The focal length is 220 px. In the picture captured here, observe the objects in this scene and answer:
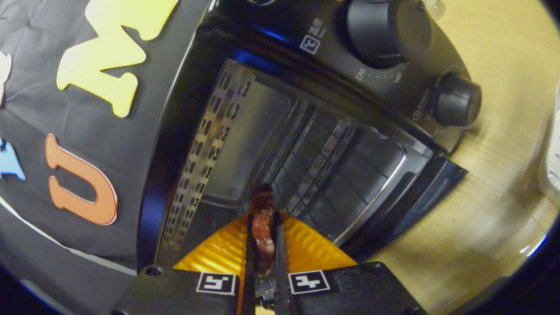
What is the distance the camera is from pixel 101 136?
1.301ft

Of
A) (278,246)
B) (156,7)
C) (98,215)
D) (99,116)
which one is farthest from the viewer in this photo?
(98,215)

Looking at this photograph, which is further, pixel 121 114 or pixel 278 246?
pixel 121 114

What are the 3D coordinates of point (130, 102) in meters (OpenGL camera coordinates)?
(-0.344, 0.135, -0.386)

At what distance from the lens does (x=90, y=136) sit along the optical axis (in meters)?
0.388

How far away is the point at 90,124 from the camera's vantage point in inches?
14.70

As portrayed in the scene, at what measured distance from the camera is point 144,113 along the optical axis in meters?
0.405

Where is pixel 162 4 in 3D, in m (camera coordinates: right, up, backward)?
(-0.257, 0.377, -0.298)

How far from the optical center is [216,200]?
1.395 feet

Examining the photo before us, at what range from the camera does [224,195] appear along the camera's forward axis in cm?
43.2

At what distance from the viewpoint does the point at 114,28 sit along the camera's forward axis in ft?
0.954

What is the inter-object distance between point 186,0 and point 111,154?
0.469 m

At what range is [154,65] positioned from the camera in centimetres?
36.5

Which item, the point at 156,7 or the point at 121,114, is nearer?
the point at 156,7

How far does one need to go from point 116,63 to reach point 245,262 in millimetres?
528

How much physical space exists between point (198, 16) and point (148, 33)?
124 millimetres

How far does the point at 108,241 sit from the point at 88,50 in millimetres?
763

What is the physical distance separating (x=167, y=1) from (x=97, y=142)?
0.435 meters

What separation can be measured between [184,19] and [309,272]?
1.664 ft

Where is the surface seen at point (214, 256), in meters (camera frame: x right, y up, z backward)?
(-0.029, -0.053, -0.086)

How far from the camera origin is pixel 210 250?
0.299 ft

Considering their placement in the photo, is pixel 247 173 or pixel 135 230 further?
pixel 135 230

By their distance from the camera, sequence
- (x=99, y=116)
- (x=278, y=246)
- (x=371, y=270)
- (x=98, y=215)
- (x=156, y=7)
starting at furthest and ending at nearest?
1. (x=98, y=215)
2. (x=99, y=116)
3. (x=156, y=7)
4. (x=278, y=246)
5. (x=371, y=270)
